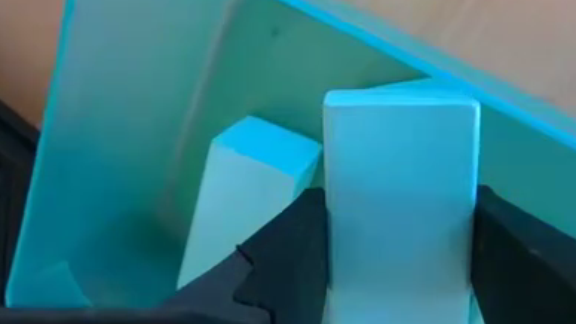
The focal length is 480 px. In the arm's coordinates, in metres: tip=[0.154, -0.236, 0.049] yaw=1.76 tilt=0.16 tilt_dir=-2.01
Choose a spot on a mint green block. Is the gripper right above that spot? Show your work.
Mint green block: pixel (403, 153)
Going straight down, the gripper lands at: (389, 212)
Offset right in the image ≈ 0.004 m
Offset up in the image ≈ 0.019 m
Image right, in the arm's axes = (cos(yaw), sin(yaw)) = (cos(1.76), sin(1.76)) = (-0.188, 0.982)
Image up, in the arm's axes = (-sin(yaw), cos(yaw)) = (-0.982, -0.188)
Move = offset right * image right + offset up * image up = 0.004 * (-0.188, 0.982) + 0.019 * (-0.982, -0.188) = (-0.019, 0.000) m
New position = tip + move = (0.154, -0.236) + (-0.019, 0.000) = (0.135, -0.236) m
Distance to move = sqrt((-0.019)^2 + 0.000^2) = 0.019 m
Lined up (within 0.02 m)? 0.019 < 0.02, so yes
